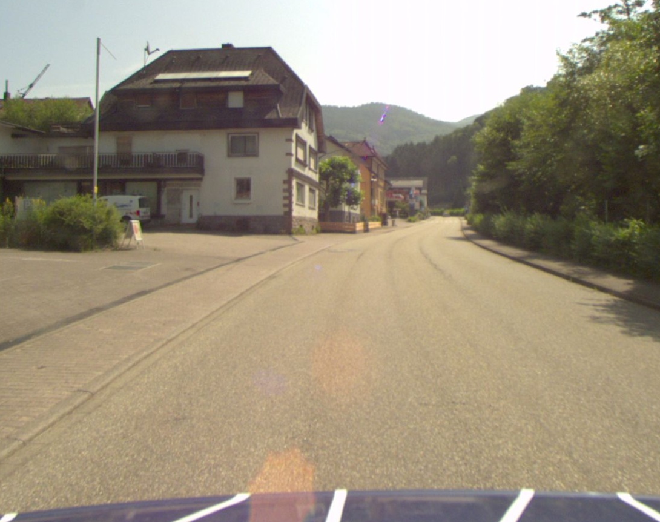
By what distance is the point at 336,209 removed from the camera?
170 feet

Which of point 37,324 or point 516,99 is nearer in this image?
point 37,324

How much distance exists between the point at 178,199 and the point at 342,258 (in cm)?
1743

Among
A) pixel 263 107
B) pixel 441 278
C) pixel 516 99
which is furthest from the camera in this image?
pixel 516 99

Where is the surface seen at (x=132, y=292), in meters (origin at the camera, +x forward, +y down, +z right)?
(10.93, 0.58, -3.84)

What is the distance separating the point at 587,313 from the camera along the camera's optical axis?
927 cm

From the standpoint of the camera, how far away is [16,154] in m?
32.9

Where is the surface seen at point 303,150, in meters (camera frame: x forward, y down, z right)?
(35.78, -7.32, -1.72)

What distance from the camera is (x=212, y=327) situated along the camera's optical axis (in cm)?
844

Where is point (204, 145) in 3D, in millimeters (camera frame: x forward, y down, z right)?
(33277, -7089, -7596)

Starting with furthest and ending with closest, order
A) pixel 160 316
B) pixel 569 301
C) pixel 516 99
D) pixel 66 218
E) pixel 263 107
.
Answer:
pixel 516 99, pixel 263 107, pixel 66 218, pixel 569 301, pixel 160 316

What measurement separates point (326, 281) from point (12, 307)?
6445mm

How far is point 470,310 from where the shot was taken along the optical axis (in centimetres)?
913

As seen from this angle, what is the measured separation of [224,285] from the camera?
12.4 m

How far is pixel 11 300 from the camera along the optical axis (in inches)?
380

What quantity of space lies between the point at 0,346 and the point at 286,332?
11.5 feet

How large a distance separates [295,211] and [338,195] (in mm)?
11309

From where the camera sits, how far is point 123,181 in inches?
1336

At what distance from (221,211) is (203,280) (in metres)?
21.0

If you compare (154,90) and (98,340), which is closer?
(98,340)

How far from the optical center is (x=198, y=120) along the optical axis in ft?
108

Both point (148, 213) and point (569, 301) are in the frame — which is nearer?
point (569, 301)

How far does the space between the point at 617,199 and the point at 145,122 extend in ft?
86.1
